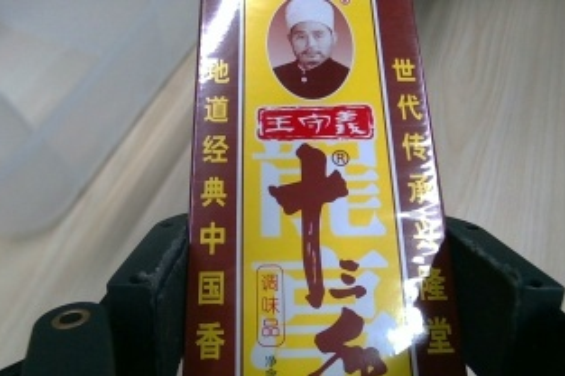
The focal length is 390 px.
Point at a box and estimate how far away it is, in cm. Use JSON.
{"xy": [324, 347], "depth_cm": 7.4}
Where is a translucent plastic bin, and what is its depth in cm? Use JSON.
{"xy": [31, 76], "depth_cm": 21.1}
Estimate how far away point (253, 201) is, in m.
0.08
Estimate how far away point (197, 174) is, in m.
0.08
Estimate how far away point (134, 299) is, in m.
0.06
